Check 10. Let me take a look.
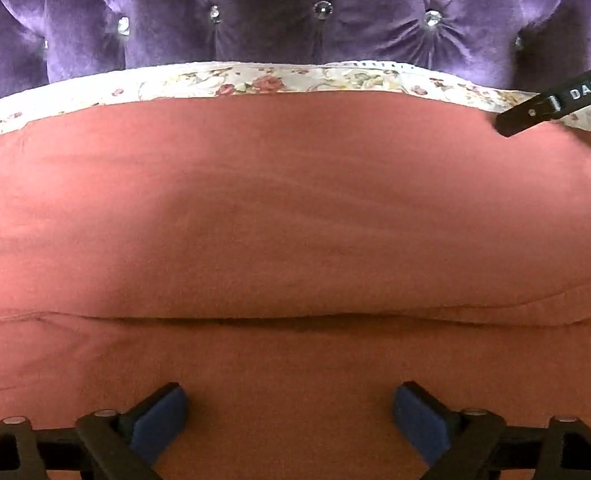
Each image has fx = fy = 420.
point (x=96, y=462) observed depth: 2.7 inches.
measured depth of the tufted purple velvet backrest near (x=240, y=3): 13.4 inches.
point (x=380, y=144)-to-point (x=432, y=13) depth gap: 2.5 inches.
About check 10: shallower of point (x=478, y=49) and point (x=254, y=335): Point (x=254, y=335).
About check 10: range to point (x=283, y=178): 9.1 inches.
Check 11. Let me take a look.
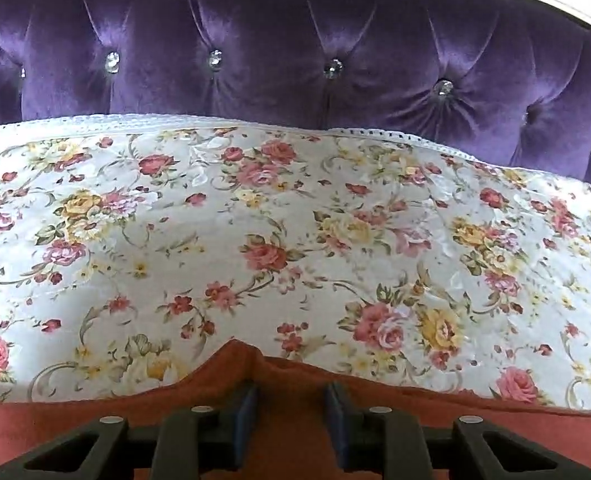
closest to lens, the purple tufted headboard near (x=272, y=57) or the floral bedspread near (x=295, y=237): The floral bedspread.
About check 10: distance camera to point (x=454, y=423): 3.6 inches.
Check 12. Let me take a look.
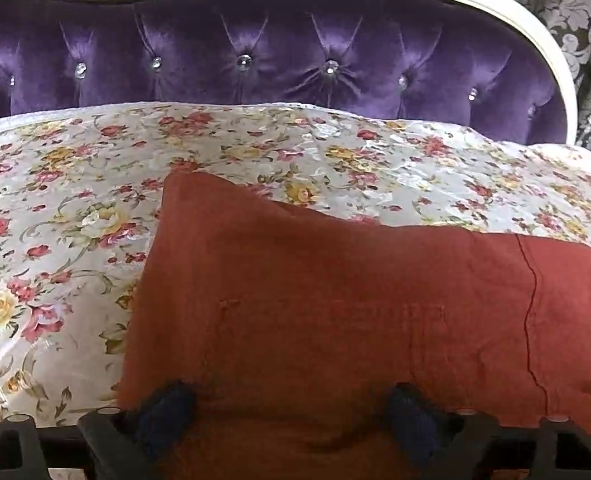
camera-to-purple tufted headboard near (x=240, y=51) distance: 17.1 inches.
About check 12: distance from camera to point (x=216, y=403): 5.2 inches.
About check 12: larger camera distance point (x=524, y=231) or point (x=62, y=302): Point (x=524, y=231).
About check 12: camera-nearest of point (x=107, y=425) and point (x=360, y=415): Point (x=107, y=425).
